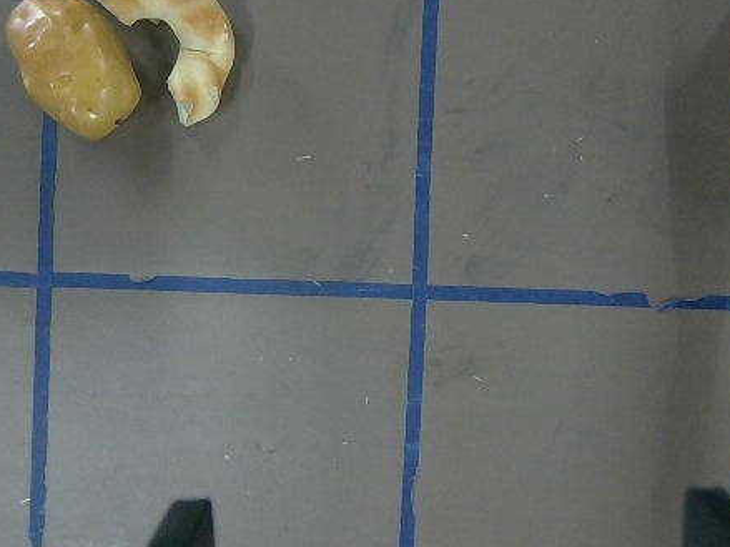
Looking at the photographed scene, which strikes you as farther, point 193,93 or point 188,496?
point 188,496

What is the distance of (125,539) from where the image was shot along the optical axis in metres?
0.522

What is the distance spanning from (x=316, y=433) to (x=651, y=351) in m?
0.228

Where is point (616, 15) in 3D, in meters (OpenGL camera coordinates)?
(0.163, 0.168, -0.490)

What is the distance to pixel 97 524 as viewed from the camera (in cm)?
52.1

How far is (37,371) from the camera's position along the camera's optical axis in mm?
511

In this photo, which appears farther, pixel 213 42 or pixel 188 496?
pixel 188 496

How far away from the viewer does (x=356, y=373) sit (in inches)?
20.17

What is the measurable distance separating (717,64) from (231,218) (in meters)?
0.333

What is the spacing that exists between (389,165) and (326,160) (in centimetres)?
4.1

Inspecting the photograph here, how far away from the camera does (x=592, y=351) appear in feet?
1.679

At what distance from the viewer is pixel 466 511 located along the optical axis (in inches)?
20.54

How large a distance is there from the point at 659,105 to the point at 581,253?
10.9 cm

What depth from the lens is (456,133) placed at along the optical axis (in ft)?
1.632

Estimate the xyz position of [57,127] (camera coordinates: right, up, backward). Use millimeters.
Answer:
(-198, 94, -498)

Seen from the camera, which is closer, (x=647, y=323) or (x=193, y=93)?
(x=193, y=93)

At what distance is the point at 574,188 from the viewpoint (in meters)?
0.501

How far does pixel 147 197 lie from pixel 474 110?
0.220m

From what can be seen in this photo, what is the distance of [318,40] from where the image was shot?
1.616 feet

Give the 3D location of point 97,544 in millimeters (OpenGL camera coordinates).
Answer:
(-176, -178, -523)

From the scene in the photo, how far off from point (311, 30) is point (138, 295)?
20.5 centimetres
